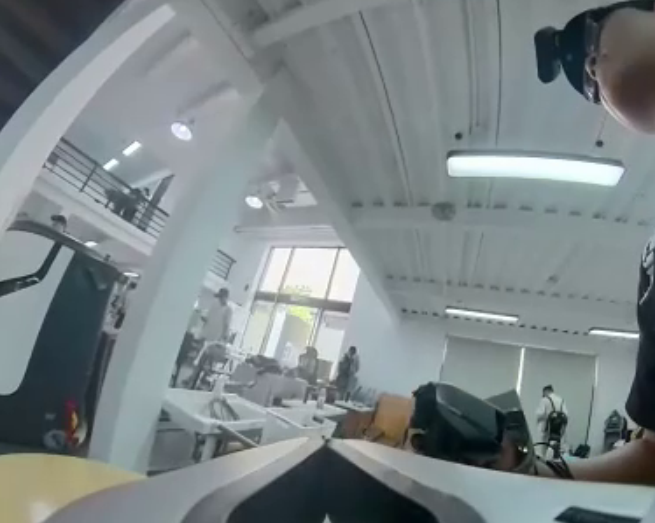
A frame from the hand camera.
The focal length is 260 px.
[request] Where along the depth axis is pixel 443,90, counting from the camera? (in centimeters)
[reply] About 144 cm
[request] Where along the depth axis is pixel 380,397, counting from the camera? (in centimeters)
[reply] About 472 cm
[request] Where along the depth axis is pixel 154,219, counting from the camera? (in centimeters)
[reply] About 619 cm
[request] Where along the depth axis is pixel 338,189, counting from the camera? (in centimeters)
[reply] About 246 cm
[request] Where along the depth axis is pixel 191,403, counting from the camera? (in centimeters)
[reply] About 116 cm
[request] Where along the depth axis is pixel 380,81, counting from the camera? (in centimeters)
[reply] About 152 cm
